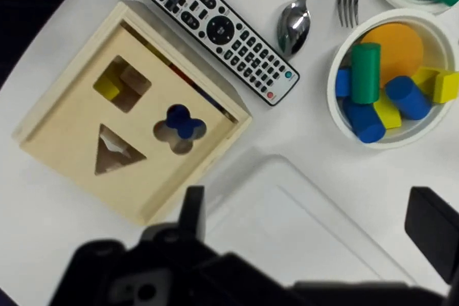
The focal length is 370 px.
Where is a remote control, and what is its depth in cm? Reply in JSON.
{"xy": [217, 38], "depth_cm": 40.0}
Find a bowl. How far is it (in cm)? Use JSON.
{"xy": [332, 82], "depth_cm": 43.5}
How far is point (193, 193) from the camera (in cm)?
14.7
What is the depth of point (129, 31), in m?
0.31
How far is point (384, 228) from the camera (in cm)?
56.0
